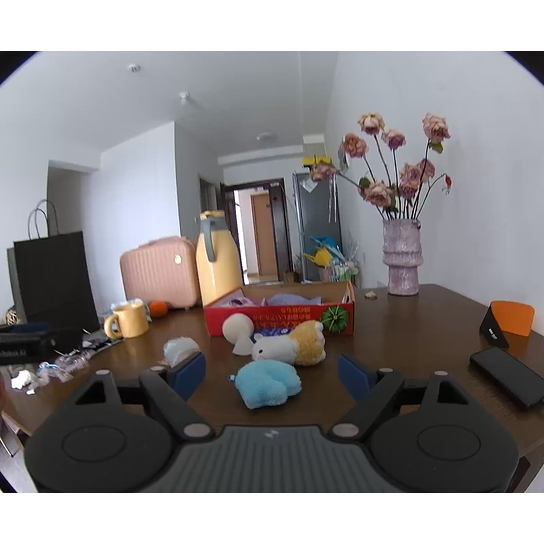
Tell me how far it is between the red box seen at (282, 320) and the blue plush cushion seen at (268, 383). ~8.7 inches
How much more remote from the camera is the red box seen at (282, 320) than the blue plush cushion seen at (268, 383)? ~8.3 inches
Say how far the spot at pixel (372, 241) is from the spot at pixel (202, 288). ~57.5 inches
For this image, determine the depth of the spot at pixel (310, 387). ~13.5 inches
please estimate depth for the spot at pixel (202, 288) ~31.1 inches
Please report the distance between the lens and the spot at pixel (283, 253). ~200.4 inches
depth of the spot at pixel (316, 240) ~115.1 inches
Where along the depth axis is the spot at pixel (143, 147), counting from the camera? ~107.1 inches
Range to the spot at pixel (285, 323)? ~20.6 inches
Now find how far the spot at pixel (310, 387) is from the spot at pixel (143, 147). ~145.5 inches
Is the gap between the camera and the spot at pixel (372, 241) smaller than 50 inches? no
